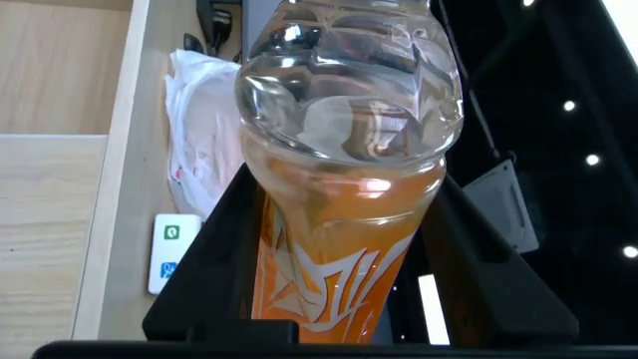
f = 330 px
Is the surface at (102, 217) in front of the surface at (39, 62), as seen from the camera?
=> yes
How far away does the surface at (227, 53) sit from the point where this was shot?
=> 1.030 m
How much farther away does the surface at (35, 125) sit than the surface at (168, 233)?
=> 0.524 m
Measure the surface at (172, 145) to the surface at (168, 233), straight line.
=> 0.154 m
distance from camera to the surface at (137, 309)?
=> 0.342 m
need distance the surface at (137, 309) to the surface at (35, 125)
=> 0.851 m
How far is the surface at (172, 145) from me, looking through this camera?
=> 0.466 m
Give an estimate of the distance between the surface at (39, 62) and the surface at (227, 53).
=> 0.558 m
